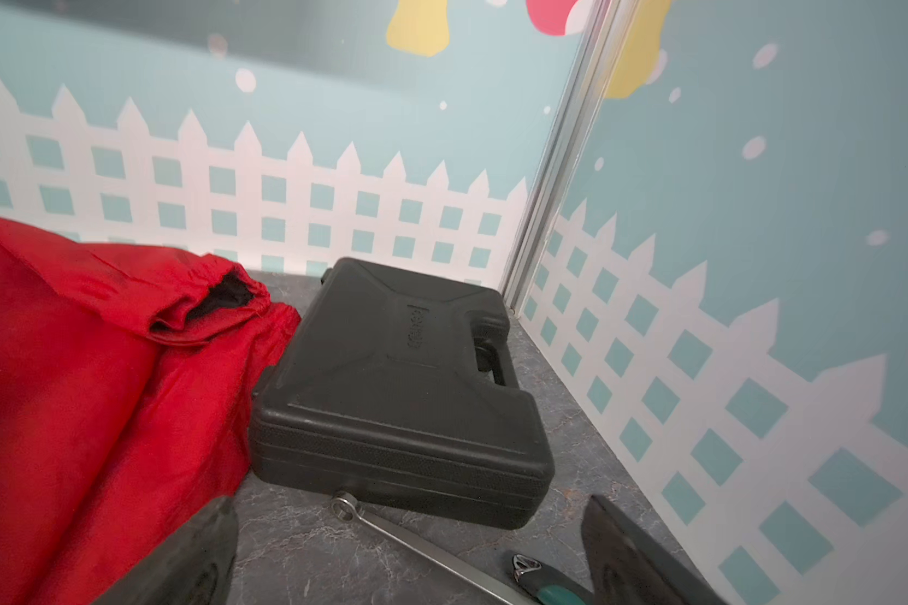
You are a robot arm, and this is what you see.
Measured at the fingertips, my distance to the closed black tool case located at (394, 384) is sixteen centimetres.
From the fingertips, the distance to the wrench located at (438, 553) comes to fifteen centimetres.
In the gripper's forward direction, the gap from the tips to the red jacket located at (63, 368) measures eleven centimetres.
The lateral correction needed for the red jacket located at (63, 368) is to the left.
